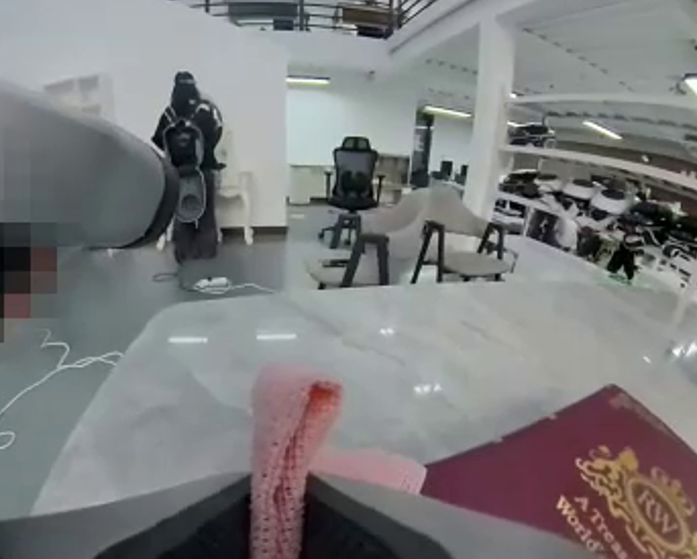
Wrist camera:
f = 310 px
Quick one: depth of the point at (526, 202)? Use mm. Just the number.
2527
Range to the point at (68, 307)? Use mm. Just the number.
1626
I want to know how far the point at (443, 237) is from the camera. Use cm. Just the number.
157.2
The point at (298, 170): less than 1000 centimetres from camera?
yes
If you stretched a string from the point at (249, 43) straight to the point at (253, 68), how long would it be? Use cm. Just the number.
29.1
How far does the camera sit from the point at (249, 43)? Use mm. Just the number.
2879
